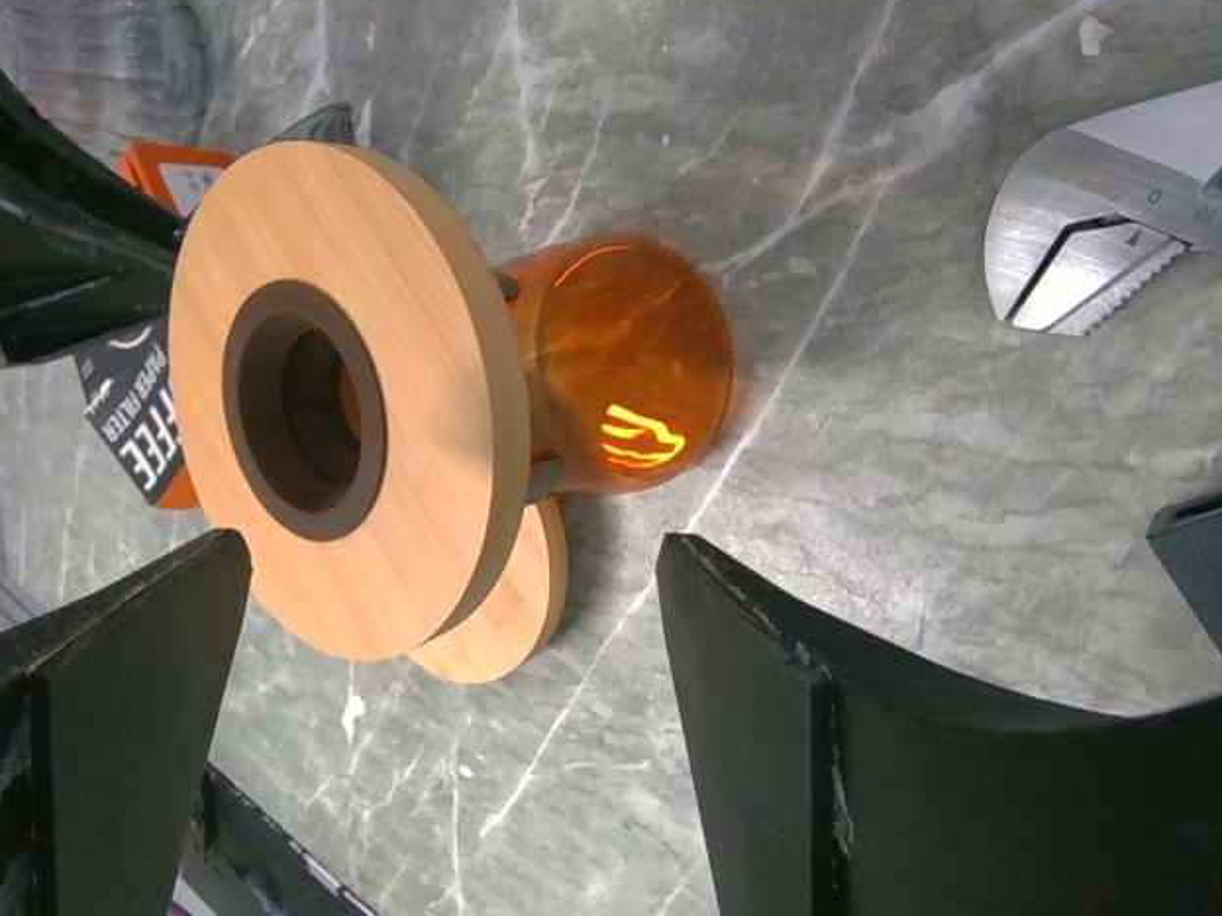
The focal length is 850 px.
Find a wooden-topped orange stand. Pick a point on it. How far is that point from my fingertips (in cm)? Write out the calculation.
Where the fingertips would meet: at (453, 548), depth: about 14.9 cm
Wooden-topped orange stand: at (340, 293), depth: about 18.1 cm
Forward = object depth - fingertip depth = 18.1 - 14.9 = 3.2 cm
Right of the fingertips: about -2.5 cm
Down from the fingertips: about -5.0 cm
Distance = sqrt(forward^2 + right^2 + down^2) = sqrt(3.2^2 + (-2.5)^2 + (-5.0)^2) = 6.4 cm
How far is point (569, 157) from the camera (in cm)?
30.3
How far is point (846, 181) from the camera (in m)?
0.243
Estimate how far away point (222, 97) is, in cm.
43.4
